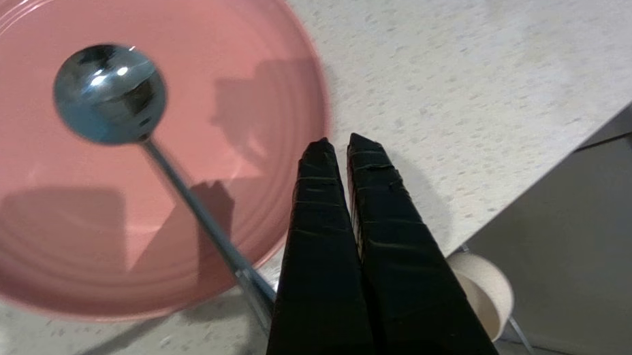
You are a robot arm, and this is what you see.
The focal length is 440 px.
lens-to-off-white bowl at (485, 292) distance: 52.1 cm
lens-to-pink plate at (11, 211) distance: 21.2 cm
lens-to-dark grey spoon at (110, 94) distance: 20.8 cm
